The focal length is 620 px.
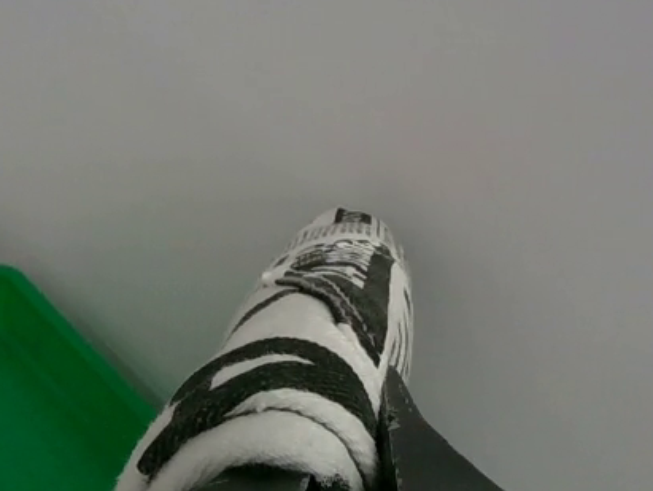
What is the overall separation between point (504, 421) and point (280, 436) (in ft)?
0.945

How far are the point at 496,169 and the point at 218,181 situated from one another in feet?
0.609

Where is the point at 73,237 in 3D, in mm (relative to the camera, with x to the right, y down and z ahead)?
(-203, -6, 518)

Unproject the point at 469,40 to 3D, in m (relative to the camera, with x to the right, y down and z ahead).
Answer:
(0.067, -0.095, 0.290)

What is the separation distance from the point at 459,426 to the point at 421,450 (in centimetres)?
28.9

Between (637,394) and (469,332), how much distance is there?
0.091 m

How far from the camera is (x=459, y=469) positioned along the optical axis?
8.1 cm

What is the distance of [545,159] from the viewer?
0.286 meters

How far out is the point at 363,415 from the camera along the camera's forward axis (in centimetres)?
10.1

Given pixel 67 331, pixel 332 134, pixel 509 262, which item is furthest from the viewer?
pixel 67 331

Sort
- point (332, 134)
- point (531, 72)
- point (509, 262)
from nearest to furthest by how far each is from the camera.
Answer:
point (531, 72) < point (509, 262) < point (332, 134)

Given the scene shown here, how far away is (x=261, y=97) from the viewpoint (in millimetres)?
368

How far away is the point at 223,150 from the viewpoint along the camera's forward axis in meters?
0.397

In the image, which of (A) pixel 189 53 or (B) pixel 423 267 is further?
(A) pixel 189 53

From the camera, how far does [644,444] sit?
0.980 feet

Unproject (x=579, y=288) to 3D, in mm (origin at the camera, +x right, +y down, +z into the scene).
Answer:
(123, 21, 294)

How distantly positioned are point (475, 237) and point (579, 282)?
0.184ft

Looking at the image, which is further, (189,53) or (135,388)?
(135,388)

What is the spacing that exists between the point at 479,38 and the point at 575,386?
0.180 m

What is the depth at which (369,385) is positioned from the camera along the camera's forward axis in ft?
0.364

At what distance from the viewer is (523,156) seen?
0.956 ft

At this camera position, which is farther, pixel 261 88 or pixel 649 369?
pixel 261 88

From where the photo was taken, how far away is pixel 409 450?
0.289 ft
